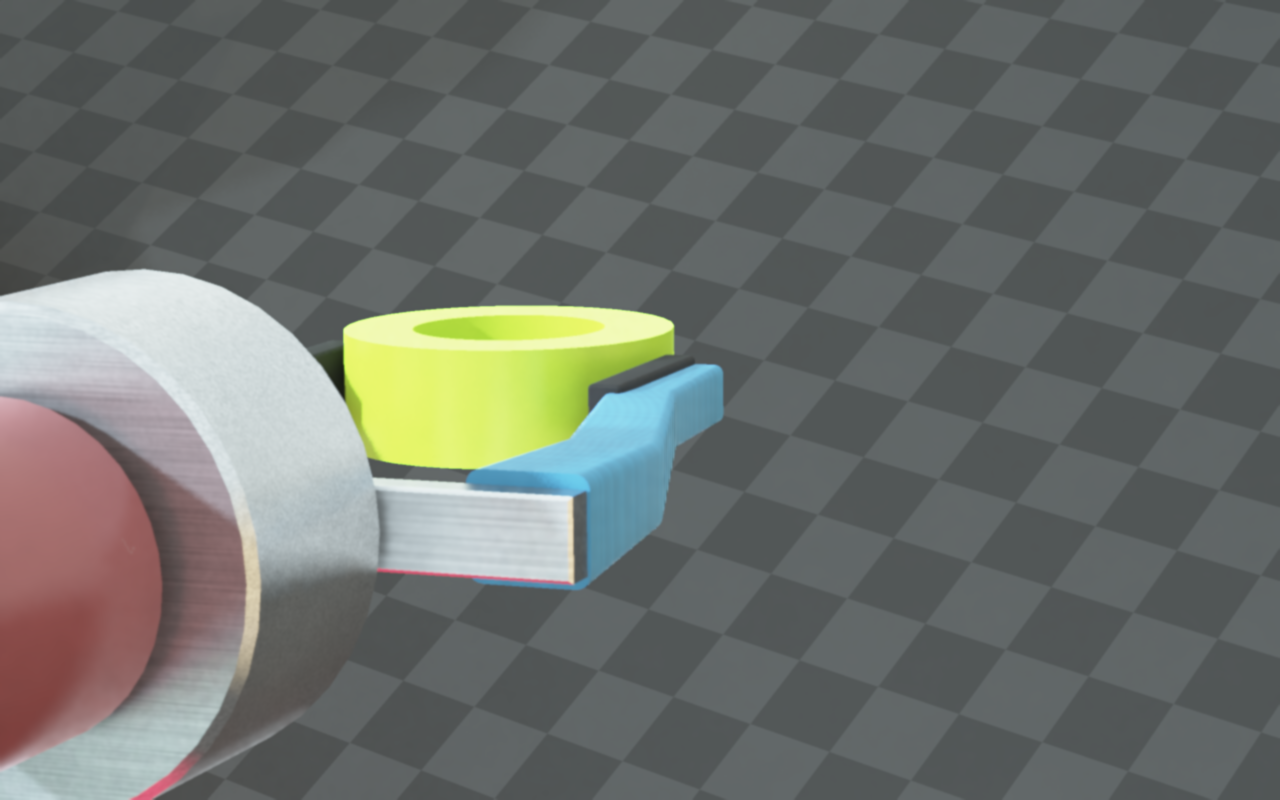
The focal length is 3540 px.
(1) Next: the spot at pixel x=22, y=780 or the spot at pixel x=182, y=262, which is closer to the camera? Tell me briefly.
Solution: The spot at pixel x=22, y=780, by the look of it.
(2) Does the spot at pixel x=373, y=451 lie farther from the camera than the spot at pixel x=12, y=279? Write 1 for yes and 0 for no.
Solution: 0
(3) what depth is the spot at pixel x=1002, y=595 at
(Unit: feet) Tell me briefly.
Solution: 6 feet, roughly.
